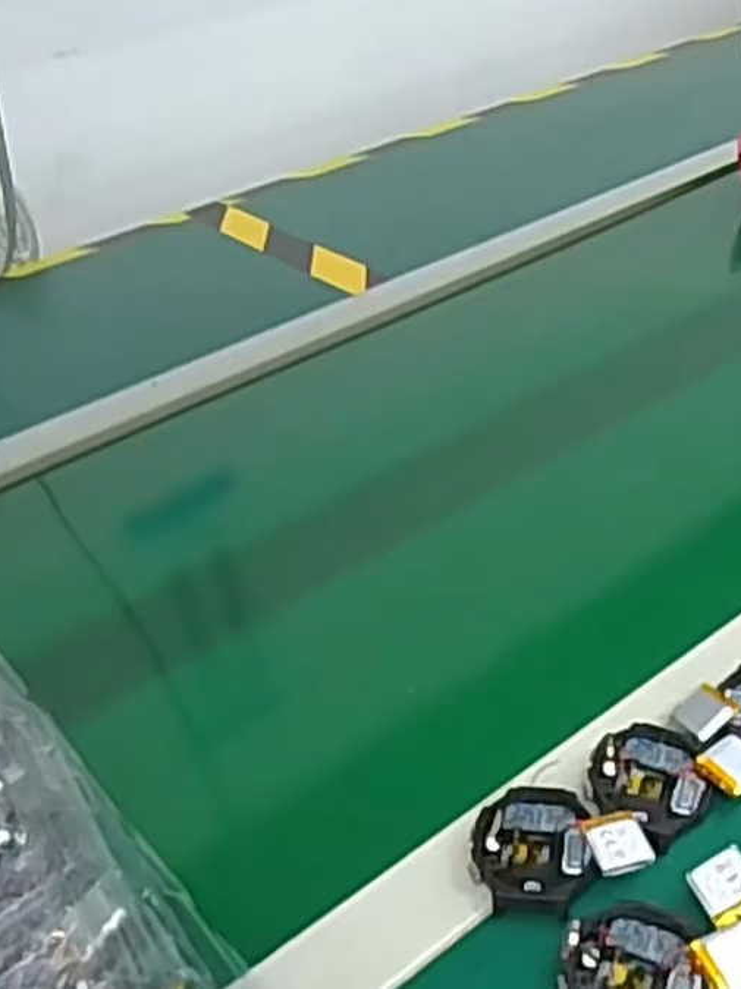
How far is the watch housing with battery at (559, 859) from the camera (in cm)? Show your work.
Edge pixels: (477, 817), (634, 817)
True size ≈ 5.9 cm
Size in the image = 634 − 477 = 157 px
Focal length ≈ 1080 px
Distance from the camera = focal length × true size / size in the image = 1080 × 5.9 / 157 = 40.6 cm
